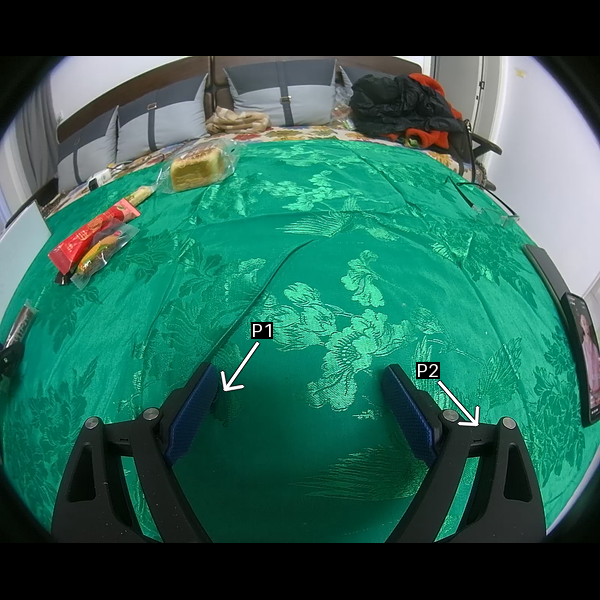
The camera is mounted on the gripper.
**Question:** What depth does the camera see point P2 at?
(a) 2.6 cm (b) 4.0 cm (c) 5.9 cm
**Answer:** (c) 5.9 cm

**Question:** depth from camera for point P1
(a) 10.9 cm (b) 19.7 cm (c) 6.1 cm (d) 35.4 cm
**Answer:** (a) 10.9 cm

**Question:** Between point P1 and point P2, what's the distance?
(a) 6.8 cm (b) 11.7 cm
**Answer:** (b) 11.7 cm

